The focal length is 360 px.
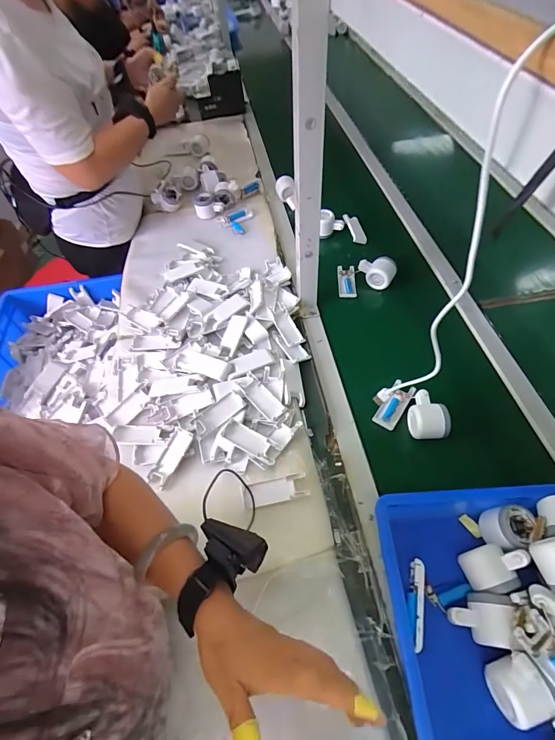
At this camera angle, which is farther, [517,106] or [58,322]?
[58,322]

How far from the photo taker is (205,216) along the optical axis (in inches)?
39.52

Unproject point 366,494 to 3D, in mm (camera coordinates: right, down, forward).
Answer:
(142, 200, 573)

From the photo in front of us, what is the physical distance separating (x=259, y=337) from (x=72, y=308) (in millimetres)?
519

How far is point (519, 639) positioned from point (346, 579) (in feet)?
0.67

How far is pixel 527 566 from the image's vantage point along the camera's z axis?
453mm

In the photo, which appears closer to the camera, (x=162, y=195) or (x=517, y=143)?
(x=517, y=143)

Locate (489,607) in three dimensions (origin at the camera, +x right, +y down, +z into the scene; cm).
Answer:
(26.2, 29.4, 44.3)

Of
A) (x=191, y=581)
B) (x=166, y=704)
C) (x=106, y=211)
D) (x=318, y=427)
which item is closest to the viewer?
(x=191, y=581)

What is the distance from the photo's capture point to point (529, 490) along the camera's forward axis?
49.5 centimetres

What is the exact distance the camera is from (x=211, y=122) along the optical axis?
132.1cm

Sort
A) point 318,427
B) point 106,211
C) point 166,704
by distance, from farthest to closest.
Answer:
point 106,211
point 318,427
point 166,704

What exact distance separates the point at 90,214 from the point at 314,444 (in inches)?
31.51

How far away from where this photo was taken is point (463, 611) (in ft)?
1.48

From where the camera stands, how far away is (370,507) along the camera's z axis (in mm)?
563

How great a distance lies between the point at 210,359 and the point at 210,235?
17.72 inches

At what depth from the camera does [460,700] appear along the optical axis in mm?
424

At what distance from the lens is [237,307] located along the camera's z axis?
0.76m

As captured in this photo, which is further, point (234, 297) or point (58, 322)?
point (58, 322)

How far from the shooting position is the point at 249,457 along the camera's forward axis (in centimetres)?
59.4

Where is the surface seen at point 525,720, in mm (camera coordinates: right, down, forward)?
(271, 383, 392)

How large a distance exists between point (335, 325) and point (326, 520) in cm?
49.9

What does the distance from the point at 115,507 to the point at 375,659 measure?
377 millimetres
